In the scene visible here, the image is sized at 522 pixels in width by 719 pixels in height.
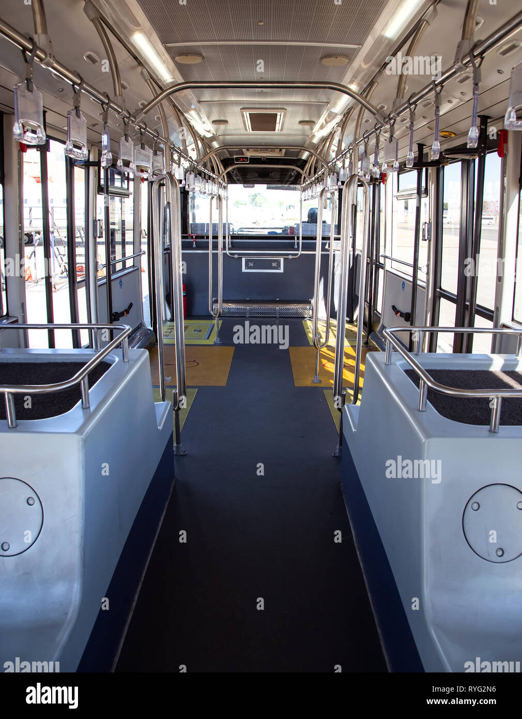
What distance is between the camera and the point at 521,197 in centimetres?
360

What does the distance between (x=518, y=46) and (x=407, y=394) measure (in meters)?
1.99

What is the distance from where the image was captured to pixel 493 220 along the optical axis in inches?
158

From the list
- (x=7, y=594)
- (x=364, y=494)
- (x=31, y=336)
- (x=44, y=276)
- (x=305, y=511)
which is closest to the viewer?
(x=7, y=594)

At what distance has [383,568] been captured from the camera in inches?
88.7

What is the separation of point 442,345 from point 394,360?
3381 mm

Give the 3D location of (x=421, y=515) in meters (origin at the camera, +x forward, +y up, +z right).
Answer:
(1.80, -0.54, 0.56)

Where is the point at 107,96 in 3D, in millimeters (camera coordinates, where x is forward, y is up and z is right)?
(3059, 1544, -900)

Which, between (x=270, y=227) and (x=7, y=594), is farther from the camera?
(x=270, y=227)

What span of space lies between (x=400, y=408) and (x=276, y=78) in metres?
3.31

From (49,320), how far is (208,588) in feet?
10.0

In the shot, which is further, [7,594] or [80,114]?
[80,114]

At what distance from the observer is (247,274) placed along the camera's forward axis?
949cm

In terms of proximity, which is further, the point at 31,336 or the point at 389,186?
the point at 389,186

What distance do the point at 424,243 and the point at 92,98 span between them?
4192 millimetres

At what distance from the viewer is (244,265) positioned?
945cm

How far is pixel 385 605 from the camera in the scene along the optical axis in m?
2.22

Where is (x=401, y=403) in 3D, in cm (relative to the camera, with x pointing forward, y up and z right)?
(219, -19, 59)

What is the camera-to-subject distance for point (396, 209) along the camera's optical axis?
7.43 m

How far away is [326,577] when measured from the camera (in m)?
2.65

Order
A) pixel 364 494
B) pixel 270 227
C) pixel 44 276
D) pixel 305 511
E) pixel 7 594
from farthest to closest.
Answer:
1. pixel 270 227
2. pixel 44 276
3. pixel 305 511
4. pixel 364 494
5. pixel 7 594

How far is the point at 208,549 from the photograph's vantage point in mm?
2865
